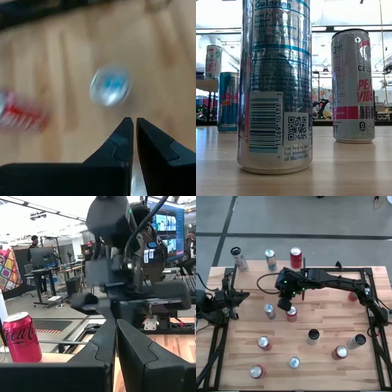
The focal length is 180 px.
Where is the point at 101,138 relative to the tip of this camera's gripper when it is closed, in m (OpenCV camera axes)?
(-0.017, 0.059, 0.233)

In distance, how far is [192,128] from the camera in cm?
30.3

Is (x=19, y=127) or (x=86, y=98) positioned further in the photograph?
(x=86, y=98)

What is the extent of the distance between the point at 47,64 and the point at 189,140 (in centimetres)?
33.4

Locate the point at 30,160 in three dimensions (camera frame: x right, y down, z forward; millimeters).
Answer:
(-128, 122, 362)

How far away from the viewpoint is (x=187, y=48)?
0.342 m

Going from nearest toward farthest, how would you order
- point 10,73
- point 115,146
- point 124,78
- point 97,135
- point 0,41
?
point 115,146 < point 124,78 < point 97,135 < point 10,73 < point 0,41

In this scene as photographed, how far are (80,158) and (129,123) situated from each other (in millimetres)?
270

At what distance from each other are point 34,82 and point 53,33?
125 mm

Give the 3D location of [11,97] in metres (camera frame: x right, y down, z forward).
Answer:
(-0.127, -0.001, 0.280)

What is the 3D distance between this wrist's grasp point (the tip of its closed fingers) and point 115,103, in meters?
0.113

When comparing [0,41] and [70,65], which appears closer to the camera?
[70,65]

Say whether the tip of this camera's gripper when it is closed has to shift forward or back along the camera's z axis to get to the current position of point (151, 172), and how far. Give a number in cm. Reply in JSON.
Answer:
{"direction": "back", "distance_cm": 3.4}

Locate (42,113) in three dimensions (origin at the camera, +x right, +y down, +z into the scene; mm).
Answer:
(-103, 29, 347)

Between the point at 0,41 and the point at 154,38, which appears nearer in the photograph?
the point at 154,38

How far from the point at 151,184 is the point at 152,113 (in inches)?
10.55

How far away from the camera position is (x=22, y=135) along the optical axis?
380 millimetres

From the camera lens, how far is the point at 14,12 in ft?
1.383

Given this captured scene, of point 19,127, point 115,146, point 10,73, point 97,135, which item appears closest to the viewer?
point 115,146

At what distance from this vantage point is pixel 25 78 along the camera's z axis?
41.5 centimetres

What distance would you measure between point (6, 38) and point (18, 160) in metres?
0.291

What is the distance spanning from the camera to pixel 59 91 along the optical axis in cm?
38.6

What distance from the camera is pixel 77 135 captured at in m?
0.353

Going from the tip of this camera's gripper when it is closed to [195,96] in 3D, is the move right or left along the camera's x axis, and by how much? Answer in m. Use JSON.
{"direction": "right", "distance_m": 0.160}

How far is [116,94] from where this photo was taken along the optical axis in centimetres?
21.7

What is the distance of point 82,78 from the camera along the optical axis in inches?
15.04

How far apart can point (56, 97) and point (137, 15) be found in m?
0.257
